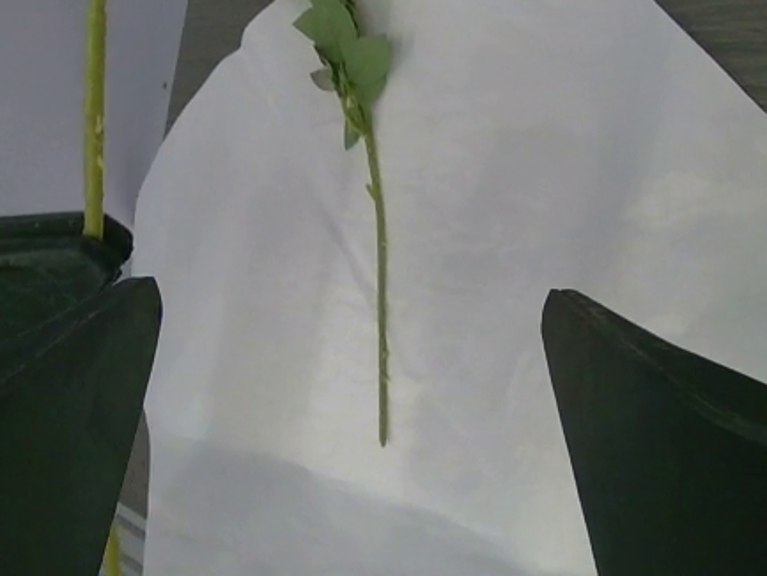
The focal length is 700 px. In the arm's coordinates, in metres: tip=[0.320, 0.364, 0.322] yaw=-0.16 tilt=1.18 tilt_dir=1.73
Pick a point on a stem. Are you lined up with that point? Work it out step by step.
Stem: pixel (367, 126)
Going straight down, the gripper lands at: (684, 343)
Offset right in the picture ≈ -0.207 m
Offset up in the picture ≈ 0.164 m
Picture right, in the arm's axes = (cos(yaw), sin(yaw)) = (cos(-0.16), sin(-0.16)) = (0.987, -0.159)
Picture up, in the arm's axes = (-sin(yaw), cos(yaw)) = (0.159, 0.987)
Move = offset right * picture right + offset up * picture up = -0.207 * (0.987, -0.159) + 0.164 * (0.159, 0.987) = (-0.178, 0.195) m
Goal = tip + move = (0.320, 0.364) + (-0.178, 0.195) = (0.142, 0.559) m
Length of the move = sqrt((-0.178)^2 + 0.195^2) = 0.264 m
Lined up (within 0.02 m)? 0.264 >= 0.02, so no
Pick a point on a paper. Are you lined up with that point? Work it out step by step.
Paper: pixel (567, 146)
Going straight down, the gripper lands at: (684, 343)
Offset right in the picture ≈ -0.057 m
Offset up in the picture ≈ 0.122 m
Picture right, in the arm's axes = (cos(yaw), sin(yaw)) = (cos(-0.16), sin(-0.16)) = (0.987, -0.159)
Picture up, in the arm's axes = (-sin(yaw), cos(yaw)) = (0.159, 0.987)
Move = offset right * picture right + offset up * picture up = -0.057 * (0.987, -0.159) + 0.122 * (0.159, 0.987) = (-0.037, 0.129) m
Goal = tip + move = (0.320, 0.364) + (-0.037, 0.129) = (0.283, 0.493) m
Length of the move = sqrt((-0.037)^2 + 0.129^2) = 0.134 m
Lined up (within 0.02 m)? 0.134 >= 0.02, so no
